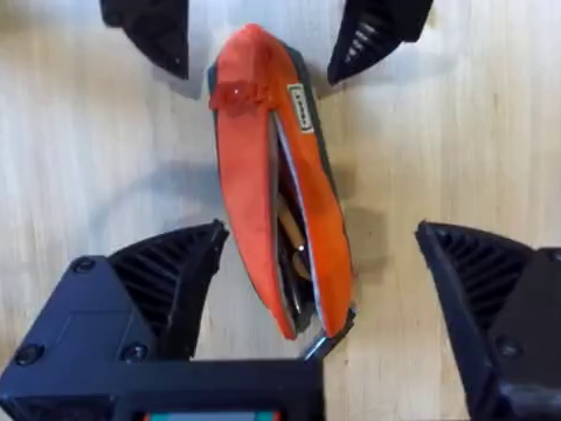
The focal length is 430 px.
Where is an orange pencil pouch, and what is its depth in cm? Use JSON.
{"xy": [272, 176], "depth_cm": 28.4}
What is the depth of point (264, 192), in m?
0.28
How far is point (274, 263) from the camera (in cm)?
28.4
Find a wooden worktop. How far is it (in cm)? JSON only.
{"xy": [44, 152], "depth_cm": 32.9}
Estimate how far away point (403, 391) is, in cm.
41.0
